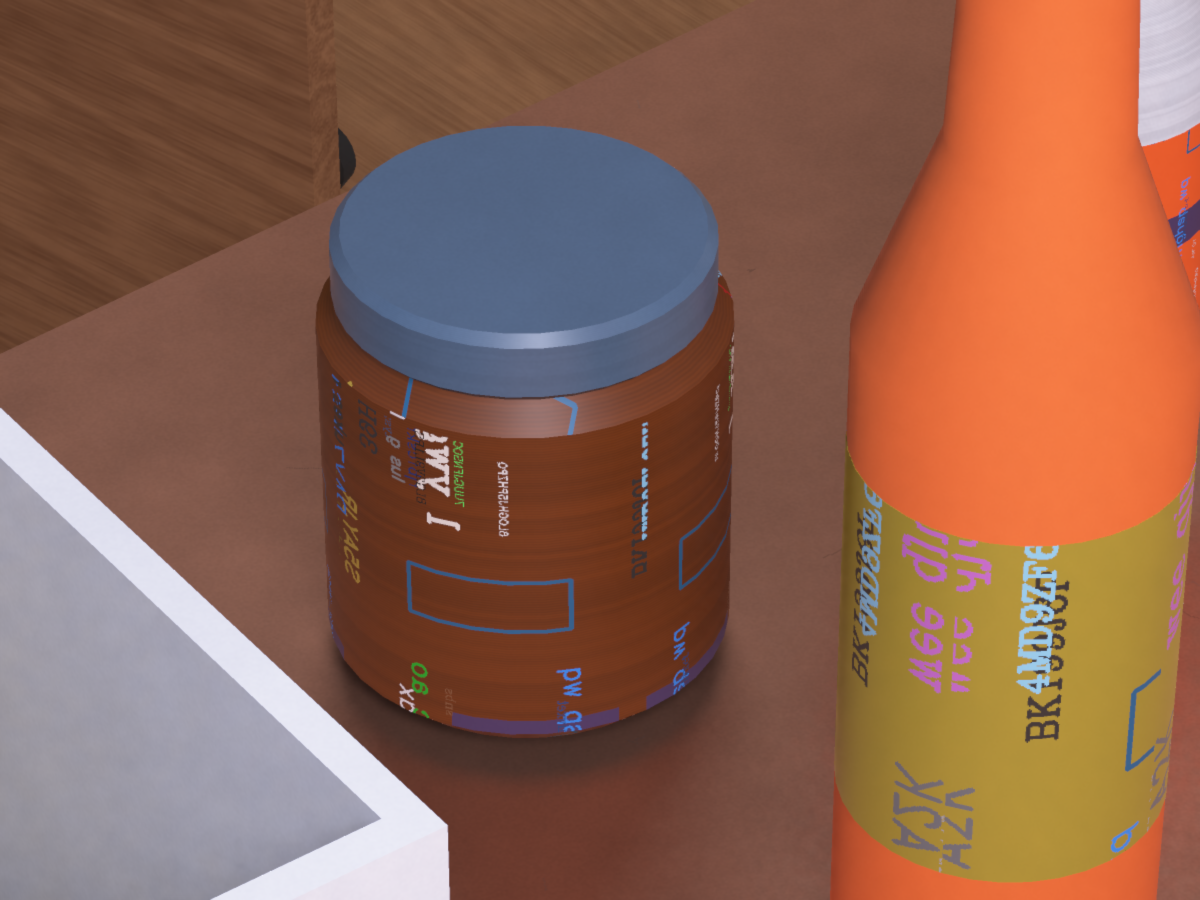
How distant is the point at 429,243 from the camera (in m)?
0.917

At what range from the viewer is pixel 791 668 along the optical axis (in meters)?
0.970

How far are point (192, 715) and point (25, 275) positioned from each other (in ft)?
3.978

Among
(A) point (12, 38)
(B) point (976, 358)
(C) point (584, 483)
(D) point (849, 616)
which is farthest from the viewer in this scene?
(A) point (12, 38)

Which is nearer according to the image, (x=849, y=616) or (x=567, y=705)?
(x=849, y=616)

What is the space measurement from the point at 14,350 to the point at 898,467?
11.76 inches

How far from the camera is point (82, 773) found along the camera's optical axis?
2.222 ft

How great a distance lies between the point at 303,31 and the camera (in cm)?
166.4

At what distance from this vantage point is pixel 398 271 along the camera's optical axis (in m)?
0.910

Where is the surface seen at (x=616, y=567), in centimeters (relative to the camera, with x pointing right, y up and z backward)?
(0.3, -2.2, -92.5)

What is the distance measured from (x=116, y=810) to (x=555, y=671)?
27.0cm

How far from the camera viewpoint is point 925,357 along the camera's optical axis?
2.638 feet

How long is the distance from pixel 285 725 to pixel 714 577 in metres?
0.342

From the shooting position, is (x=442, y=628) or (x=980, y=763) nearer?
(x=980, y=763)

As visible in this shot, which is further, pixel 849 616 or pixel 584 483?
pixel 584 483

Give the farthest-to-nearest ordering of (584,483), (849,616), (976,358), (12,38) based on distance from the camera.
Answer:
(12,38) > (584,483) > (849,616) > (976,358)

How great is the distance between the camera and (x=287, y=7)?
166.3 cm

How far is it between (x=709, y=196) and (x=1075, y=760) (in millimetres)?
288

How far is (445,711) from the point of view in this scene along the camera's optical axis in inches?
37.21

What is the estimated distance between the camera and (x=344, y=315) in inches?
36.03

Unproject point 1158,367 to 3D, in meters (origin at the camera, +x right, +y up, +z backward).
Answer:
(0.092, 0.014, -0.805)

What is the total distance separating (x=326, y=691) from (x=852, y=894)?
0.435ft

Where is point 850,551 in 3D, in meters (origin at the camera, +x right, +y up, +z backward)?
(0.043, -0.018, -0.844)
